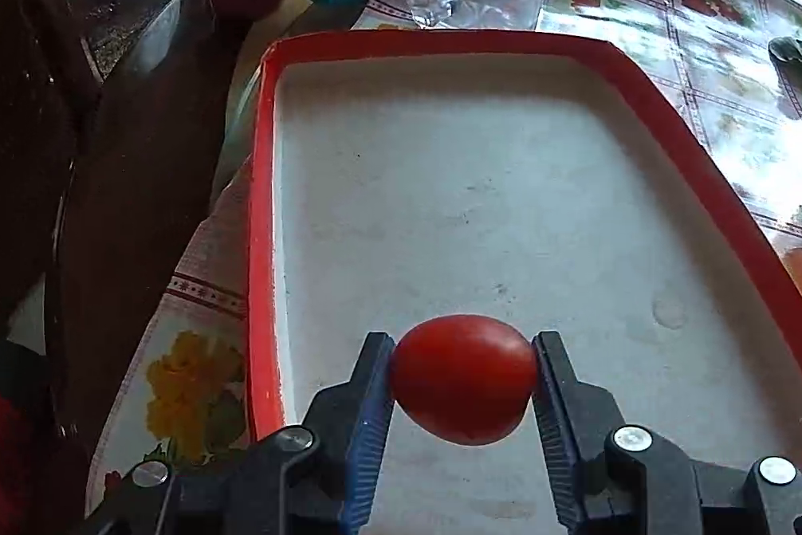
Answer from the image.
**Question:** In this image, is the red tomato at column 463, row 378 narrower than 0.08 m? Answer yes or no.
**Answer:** yes

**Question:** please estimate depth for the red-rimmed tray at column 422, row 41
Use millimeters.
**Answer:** 259 mm

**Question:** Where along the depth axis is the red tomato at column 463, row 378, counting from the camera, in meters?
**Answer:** 0.10 m

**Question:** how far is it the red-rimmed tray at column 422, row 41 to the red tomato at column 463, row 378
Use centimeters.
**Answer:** 21 cm

